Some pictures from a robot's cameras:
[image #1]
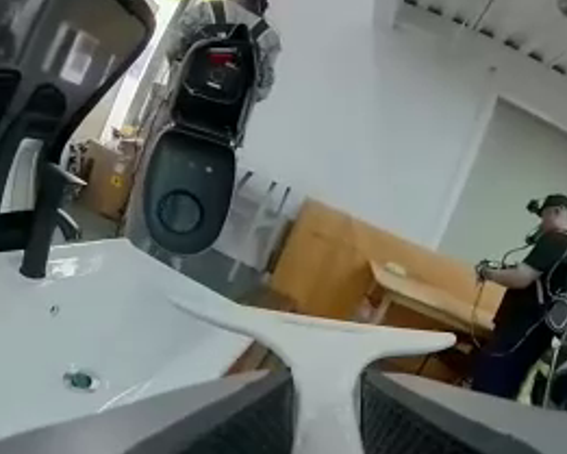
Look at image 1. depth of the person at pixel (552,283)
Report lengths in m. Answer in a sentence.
The camera is 1.30 m from the person at pixel (552,283).

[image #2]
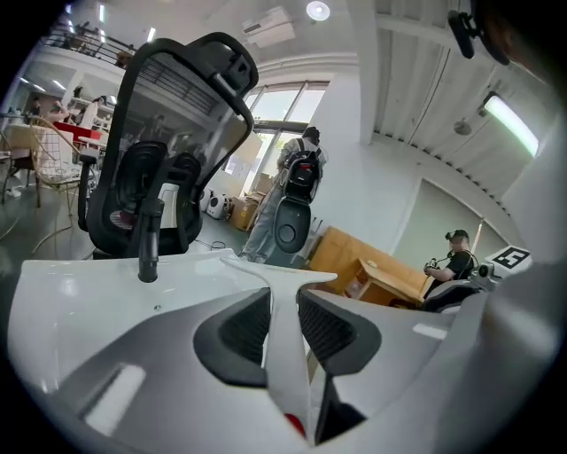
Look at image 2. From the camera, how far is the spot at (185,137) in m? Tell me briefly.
About 0.34 m from the camera.

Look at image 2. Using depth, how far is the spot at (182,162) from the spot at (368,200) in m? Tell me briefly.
~2.46 m

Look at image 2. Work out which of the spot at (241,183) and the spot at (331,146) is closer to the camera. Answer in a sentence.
That's the spot at (331,146).

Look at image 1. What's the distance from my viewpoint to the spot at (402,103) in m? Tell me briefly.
About 2.55 m from the camera.

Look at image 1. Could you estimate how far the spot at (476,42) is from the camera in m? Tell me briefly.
Estimated at 2.35 m.

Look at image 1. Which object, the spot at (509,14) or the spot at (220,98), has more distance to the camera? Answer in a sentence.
The spot at (509,14) lies farther out.

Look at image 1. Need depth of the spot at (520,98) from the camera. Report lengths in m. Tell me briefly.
Close to 2.31 m.

